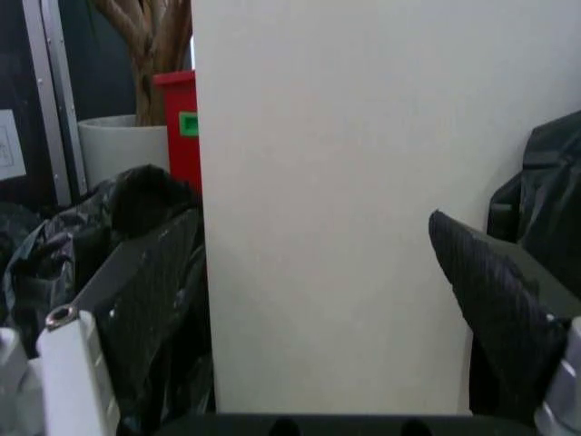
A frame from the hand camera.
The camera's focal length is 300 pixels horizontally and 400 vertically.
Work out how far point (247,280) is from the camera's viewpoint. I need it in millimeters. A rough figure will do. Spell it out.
five hundred twenty-four millimetres
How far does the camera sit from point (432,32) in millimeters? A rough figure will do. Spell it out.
three hundred eighty-two millimetres
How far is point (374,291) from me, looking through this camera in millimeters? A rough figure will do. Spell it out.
four hundred seventy-one millimetres
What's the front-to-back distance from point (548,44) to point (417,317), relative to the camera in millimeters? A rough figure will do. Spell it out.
one hundred eight millimetres
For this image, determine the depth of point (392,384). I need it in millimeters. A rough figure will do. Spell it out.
four hundred ninety-seven millimetres
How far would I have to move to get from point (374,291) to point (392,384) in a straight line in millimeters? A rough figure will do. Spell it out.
one hundred thirty-two millimetres
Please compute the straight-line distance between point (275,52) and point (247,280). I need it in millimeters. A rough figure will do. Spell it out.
two hundred eighty-six millimetres
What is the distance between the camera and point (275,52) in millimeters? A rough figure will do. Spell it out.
four hundred thirty-five millimetres
